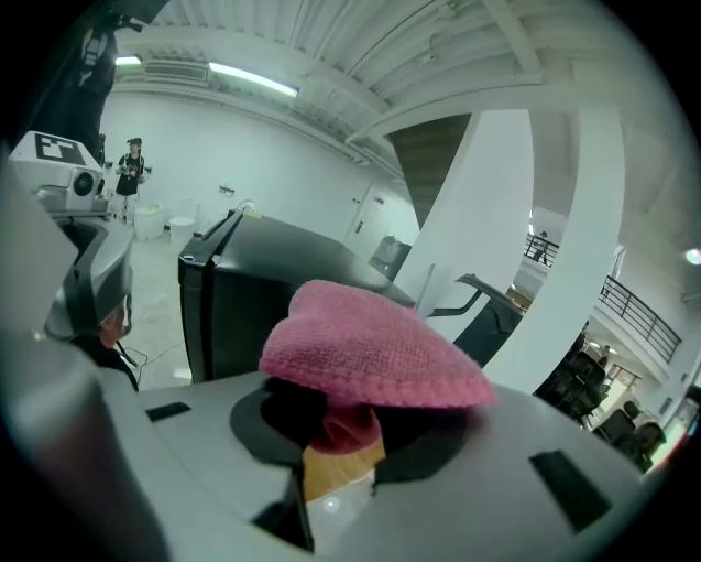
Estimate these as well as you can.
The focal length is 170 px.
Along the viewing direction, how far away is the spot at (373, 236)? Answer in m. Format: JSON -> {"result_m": 4.38}
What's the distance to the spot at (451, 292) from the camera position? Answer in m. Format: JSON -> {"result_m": 1.23}
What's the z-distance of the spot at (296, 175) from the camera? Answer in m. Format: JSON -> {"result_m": 2.91}
